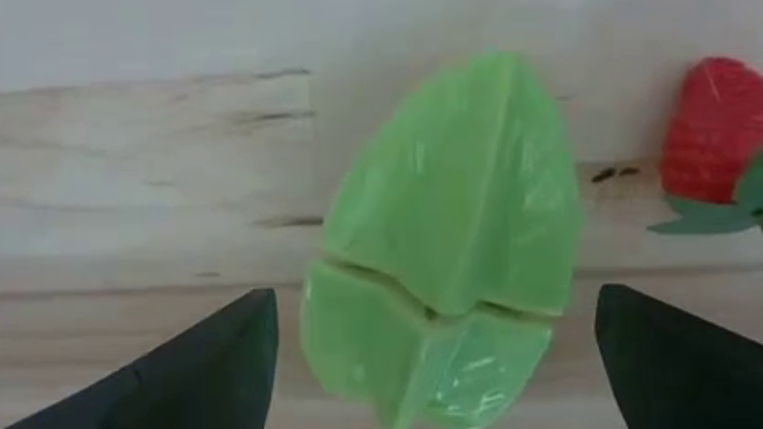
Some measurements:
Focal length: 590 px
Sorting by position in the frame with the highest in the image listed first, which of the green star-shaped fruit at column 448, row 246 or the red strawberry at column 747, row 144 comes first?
The red strawberry
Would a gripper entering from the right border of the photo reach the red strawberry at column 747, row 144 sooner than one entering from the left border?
Yes
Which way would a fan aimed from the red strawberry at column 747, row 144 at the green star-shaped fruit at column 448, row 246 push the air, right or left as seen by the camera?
Left
